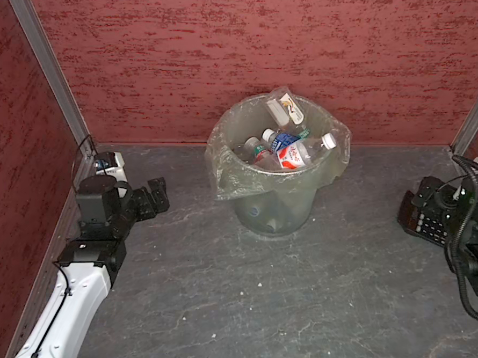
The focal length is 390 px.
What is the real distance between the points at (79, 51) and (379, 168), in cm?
91.1
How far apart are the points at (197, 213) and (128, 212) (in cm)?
38.3
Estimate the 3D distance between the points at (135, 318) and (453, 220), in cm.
70.2
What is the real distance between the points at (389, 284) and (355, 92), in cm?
53.5
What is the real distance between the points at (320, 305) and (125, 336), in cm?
45.1
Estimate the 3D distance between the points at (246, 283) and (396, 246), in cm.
40.0
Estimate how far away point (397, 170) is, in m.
1.17
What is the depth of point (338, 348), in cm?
85.3
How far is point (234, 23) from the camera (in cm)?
94.3
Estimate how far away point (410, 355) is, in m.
0.85
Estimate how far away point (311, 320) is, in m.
0.89
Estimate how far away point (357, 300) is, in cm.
92.0
